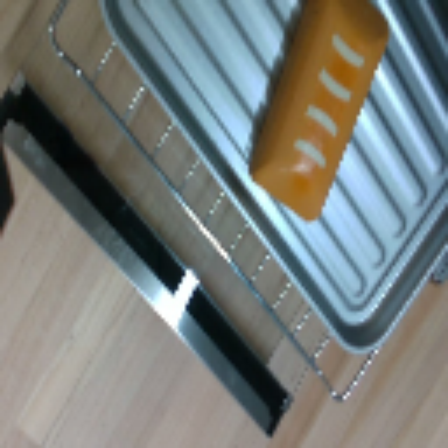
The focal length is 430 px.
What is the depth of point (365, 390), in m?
0.419
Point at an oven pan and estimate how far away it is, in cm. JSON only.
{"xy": [211, 124], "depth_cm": 26.9}
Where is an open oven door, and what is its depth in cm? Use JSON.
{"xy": [159, 281], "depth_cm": 32.1}
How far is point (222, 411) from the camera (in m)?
0.376
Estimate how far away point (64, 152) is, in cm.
29.2
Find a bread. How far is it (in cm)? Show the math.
Pixel: (316, 103)
Edge pixels: (278, 88), (354, 116)
Apparent size = √((354 - 278)² + (116 - 88)²) = 81 px
Actual size ≈ 4.6 cm
Distance = focal length × actual size / apparent size = 430 × 4.6 / 81 = 24.4 cm
